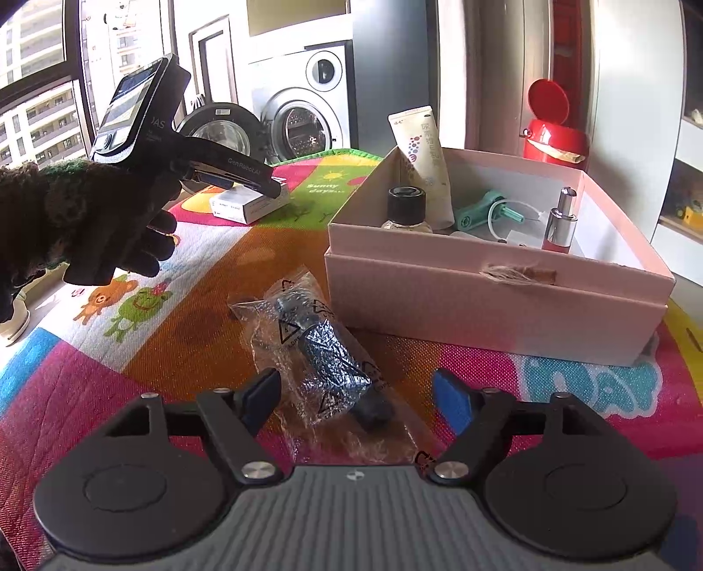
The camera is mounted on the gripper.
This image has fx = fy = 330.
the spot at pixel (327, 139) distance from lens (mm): 1337
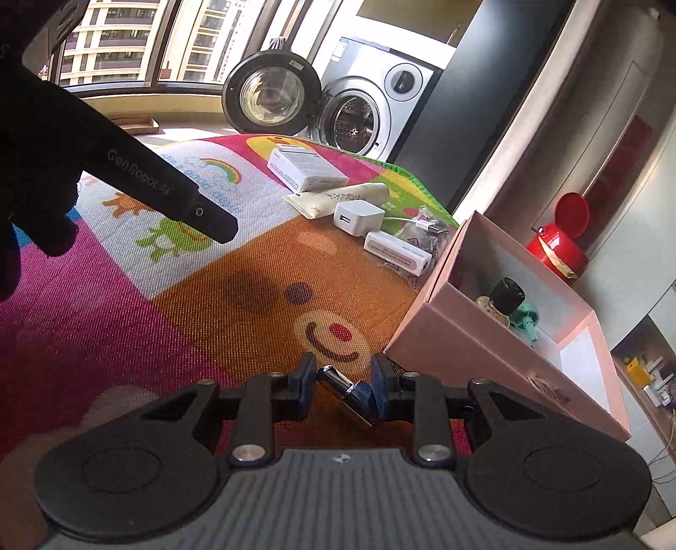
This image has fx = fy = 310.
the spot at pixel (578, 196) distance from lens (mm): 1020
